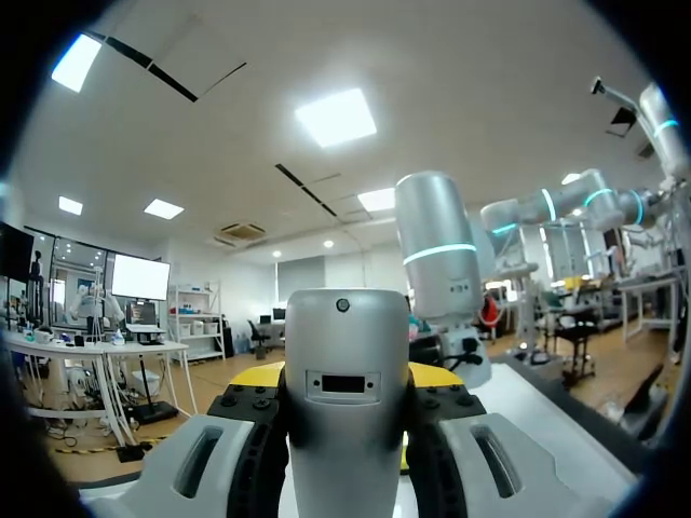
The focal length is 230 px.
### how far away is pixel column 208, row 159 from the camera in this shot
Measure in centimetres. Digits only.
198.0

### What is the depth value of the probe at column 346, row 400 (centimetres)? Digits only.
7.4

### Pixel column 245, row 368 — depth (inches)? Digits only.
137.5

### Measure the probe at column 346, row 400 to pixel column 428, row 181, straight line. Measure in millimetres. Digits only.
269

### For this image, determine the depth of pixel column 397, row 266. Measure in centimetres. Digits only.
492.7

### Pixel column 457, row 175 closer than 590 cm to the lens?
Yes.

